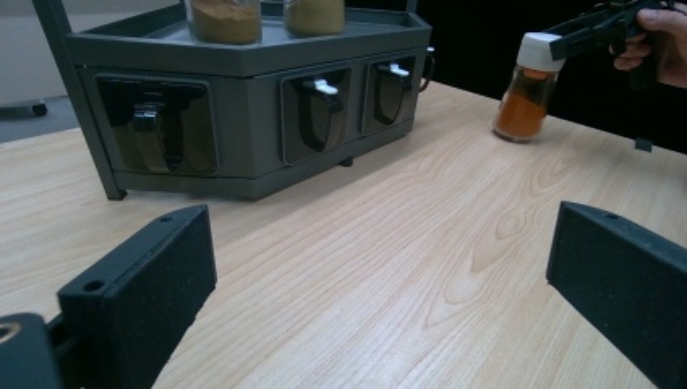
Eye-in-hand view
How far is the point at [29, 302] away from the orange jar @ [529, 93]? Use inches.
21.5 inches
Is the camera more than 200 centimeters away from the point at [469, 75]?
no
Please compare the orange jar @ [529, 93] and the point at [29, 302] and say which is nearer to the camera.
the point at [29, 302]
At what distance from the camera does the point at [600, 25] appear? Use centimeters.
42.0 centimeters
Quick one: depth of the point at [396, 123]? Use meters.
0.452 meters
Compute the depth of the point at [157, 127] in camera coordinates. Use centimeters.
26.5 centimeters
